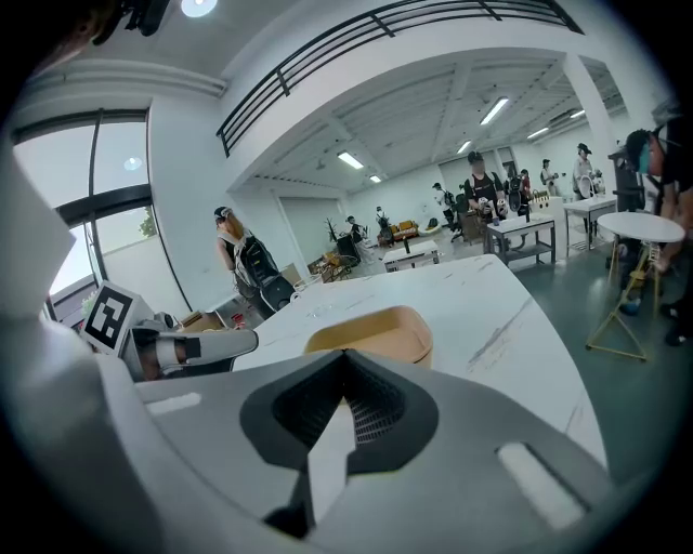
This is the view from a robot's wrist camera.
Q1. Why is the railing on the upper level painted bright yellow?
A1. The upper-level railing is black, not yellow.

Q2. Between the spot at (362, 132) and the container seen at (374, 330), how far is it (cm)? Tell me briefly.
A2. ~369cm

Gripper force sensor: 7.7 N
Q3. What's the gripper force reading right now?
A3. 7.7 N

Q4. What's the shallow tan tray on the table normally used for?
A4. Holding or carrying small items

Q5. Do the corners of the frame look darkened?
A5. Yes, black vignetting from the fisheye lens

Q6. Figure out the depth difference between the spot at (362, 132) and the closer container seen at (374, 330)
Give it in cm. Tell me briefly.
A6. Roughly 236cm.

